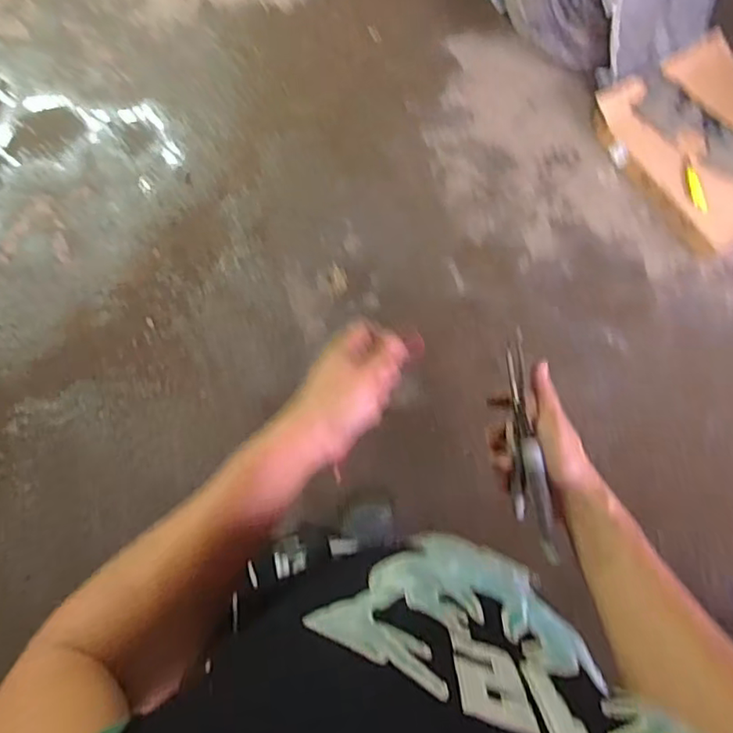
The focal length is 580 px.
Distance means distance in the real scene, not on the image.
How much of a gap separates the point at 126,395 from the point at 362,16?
148.3 cm

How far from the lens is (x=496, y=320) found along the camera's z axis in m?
1.693

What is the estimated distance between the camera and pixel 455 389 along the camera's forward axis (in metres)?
1.576

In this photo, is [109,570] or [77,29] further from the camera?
[77,29]

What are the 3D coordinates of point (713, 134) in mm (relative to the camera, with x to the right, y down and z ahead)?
(1108, -748, 1800)

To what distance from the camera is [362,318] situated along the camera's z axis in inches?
65.86

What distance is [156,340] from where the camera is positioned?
1611 mm

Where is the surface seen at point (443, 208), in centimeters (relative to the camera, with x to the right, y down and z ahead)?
(24.0, -50.2, 177.7)

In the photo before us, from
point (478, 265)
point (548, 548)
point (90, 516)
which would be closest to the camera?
point (548, 548)

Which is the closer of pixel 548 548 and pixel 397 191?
pixel 548 548

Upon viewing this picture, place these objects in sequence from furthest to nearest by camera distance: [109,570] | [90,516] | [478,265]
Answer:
[478,265] > [90,516] > [109,570]

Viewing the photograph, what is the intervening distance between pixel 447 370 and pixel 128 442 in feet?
2.821

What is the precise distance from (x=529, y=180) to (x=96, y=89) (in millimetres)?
1437

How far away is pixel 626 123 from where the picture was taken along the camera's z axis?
1760 mm

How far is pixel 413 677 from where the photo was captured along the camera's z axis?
0.309 meters

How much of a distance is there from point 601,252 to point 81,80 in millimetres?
1740

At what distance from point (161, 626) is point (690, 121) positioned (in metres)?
2.016

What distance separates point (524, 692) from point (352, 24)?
6.779ft

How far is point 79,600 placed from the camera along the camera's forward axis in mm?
440

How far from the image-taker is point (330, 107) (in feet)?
5.957

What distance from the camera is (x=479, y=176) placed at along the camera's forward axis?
5.916ft

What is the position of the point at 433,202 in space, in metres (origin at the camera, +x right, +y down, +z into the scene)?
(0.209, -0.524, 1.781)
